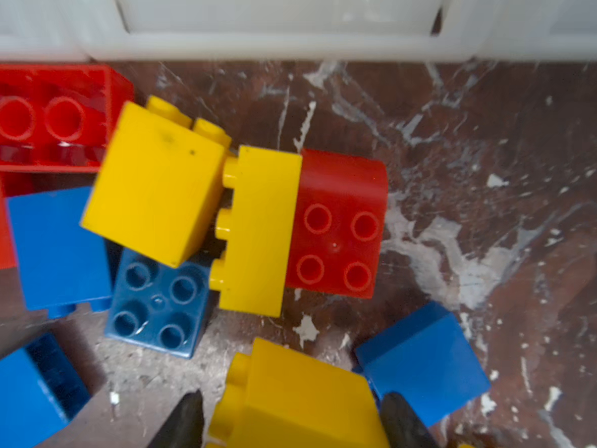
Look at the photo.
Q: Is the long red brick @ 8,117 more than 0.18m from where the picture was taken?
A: no
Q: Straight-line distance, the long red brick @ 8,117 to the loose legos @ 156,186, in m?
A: 0.057m
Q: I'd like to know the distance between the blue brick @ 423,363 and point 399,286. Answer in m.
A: 0.028m
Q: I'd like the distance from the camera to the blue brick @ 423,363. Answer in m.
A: 0.129m
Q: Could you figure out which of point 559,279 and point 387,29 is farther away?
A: point 559,279
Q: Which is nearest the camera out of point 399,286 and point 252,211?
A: point 252,211
